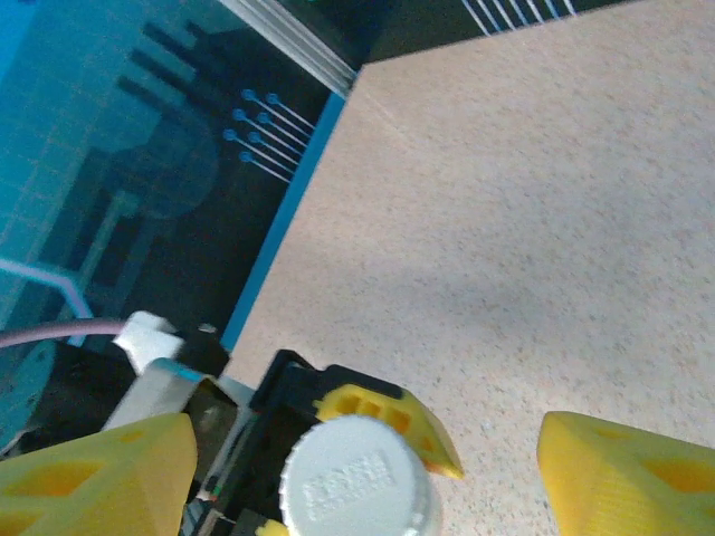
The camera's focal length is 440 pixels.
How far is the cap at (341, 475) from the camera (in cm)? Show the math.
Real size ≈ 4.4 cm
Edges: (280, 475), (429, 475)
Size in the image = 429 - 280 = 149 px
Depth = focal length · real size / size in the image = 440 · 4.4 / 149 = 13.0 cm
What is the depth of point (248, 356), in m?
0.68
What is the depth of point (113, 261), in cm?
65.0
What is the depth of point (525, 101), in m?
0.46
